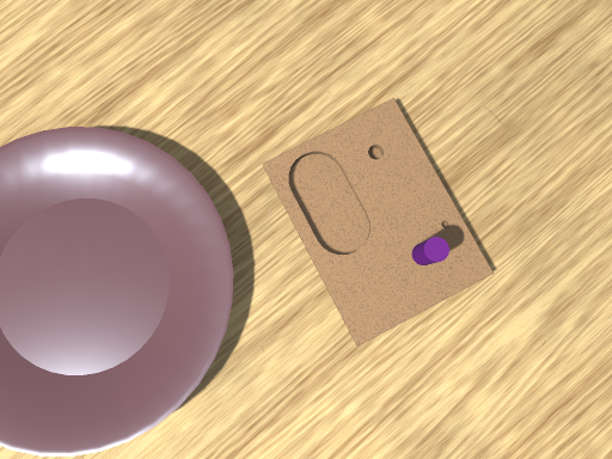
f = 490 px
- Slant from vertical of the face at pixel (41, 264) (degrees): 90
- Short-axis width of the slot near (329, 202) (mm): 32
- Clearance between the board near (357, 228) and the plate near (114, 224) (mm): 35
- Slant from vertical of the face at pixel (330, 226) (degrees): 90
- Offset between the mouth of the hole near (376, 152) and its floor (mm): 6
